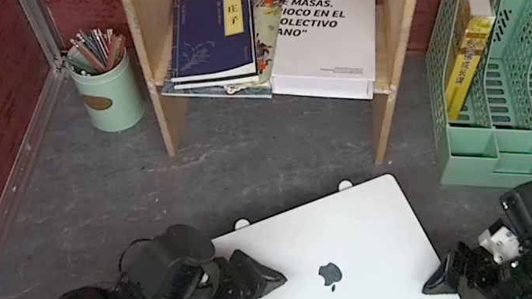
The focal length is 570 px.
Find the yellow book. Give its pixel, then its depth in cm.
(459, 90), 104.8 cm
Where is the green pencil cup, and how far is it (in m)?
(119, 108), 1.066 m
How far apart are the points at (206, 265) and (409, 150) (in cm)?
59.7
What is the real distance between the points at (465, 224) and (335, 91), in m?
0.344
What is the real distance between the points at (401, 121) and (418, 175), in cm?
13.2
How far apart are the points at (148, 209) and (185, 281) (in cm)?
46.3
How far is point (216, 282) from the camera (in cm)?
65.9
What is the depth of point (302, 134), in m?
1.105
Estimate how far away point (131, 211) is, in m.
0.993
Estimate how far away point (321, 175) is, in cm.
104.2
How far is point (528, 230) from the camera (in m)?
0.671
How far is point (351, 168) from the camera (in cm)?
105.7
